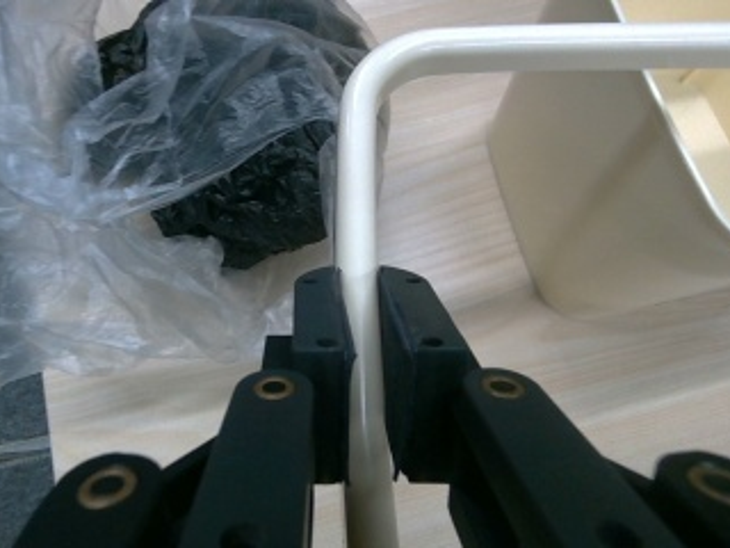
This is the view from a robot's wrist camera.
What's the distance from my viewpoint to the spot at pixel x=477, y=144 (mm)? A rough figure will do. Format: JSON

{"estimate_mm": 326}

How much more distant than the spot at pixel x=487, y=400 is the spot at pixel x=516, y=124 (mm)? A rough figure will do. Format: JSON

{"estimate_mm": 209}

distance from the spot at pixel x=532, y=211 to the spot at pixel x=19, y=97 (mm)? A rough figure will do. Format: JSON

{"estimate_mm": 243}

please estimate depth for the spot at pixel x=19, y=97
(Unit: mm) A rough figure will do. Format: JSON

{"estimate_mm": 128}

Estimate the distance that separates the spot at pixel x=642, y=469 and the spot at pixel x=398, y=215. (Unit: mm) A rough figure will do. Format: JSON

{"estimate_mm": 193}

